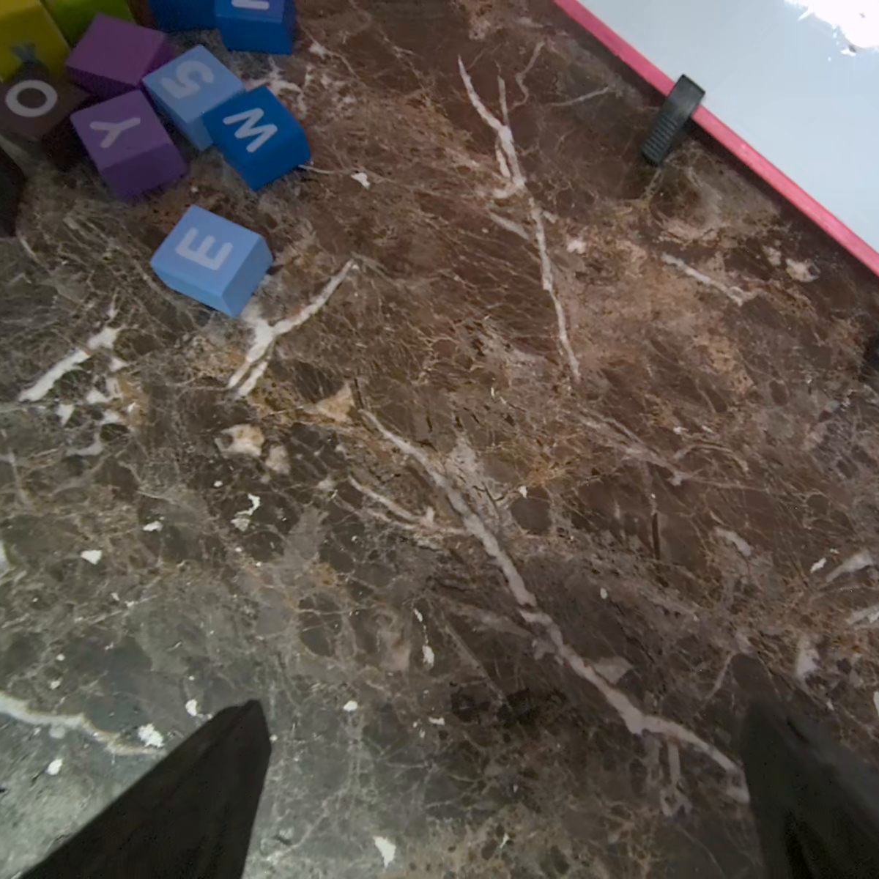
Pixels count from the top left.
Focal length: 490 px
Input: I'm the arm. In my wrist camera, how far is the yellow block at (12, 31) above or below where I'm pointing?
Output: 14.0 cm up
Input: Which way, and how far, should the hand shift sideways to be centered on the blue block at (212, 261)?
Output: 10.9 cm to the left
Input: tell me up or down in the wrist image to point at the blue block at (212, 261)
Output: up
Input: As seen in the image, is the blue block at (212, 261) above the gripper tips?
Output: yes
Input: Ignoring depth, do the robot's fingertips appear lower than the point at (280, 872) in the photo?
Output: no
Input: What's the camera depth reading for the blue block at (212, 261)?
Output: 18.7 cm
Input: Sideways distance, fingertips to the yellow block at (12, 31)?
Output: 19.2 cm to the left
